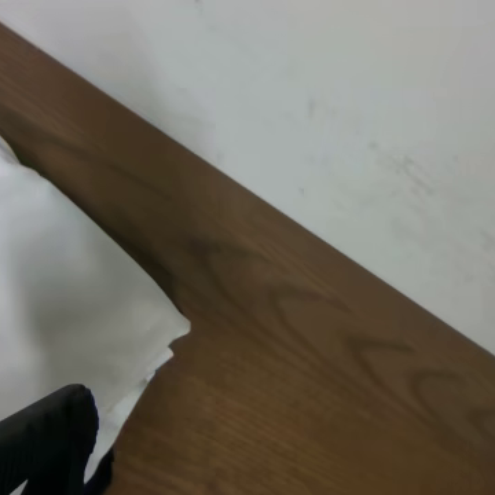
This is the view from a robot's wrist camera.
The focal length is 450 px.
**Would lining up on the cloth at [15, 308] mean heading right?**
No

